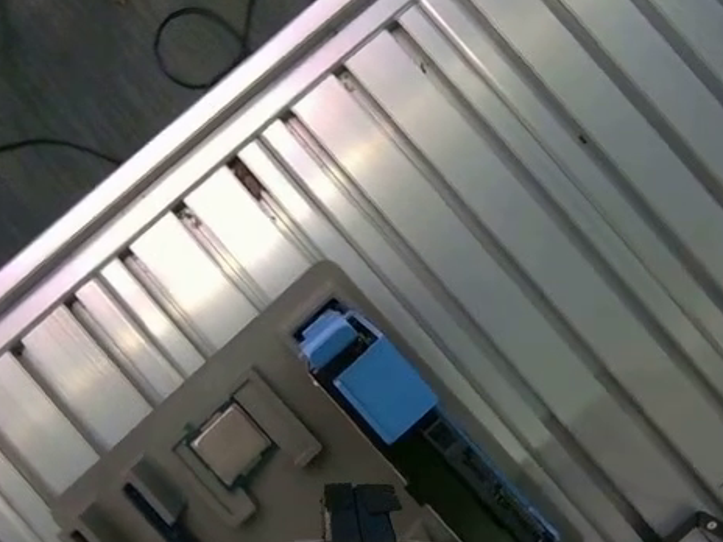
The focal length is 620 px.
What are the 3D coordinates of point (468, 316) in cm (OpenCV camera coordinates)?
(6.0, 2.6, 35.5)

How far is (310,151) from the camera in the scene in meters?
0.353

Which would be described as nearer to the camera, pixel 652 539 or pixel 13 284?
pixel 13 284

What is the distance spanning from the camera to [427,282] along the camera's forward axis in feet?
1.163

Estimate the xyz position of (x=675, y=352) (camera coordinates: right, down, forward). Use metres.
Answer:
(0.178, 0.047, 0.364)

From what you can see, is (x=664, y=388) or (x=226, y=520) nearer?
(x=226, y=520)

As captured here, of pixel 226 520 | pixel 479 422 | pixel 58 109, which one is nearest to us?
pixel 226 520

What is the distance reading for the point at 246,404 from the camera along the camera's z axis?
0.324 m

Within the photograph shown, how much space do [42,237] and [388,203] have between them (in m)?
0.195

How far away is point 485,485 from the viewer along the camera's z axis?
194 millimetres

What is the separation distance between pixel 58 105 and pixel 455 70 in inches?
40.44

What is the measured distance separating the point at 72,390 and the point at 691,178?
0.371m

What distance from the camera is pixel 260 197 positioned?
353 millimetres

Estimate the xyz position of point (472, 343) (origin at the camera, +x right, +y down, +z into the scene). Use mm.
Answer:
(62, 41, 353)

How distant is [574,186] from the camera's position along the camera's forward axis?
0.362 meters

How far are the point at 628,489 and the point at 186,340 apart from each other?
0.263m

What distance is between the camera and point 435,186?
0.357 m

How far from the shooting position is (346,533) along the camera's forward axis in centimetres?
13.5

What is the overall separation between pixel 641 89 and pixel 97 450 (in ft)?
1.218

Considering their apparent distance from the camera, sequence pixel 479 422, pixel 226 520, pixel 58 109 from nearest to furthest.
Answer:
pixel 226 520 < pixel 479 422 < pixel 58 109

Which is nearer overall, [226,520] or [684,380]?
[226,520]

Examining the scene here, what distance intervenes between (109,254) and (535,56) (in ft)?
0.877

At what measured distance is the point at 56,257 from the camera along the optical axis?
335 millimetres
